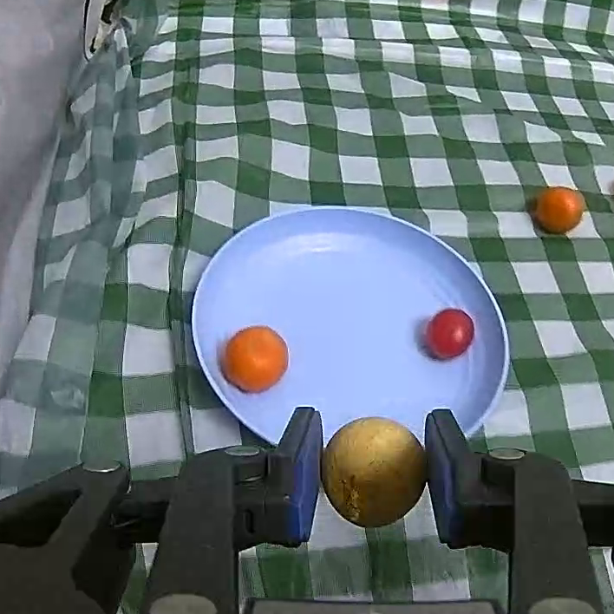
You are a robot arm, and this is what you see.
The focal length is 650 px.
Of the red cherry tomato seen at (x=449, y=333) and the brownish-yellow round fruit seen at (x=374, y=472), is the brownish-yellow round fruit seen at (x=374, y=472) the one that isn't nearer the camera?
No.
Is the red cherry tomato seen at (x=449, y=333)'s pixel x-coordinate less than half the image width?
No.
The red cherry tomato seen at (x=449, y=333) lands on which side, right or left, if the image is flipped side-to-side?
Left.
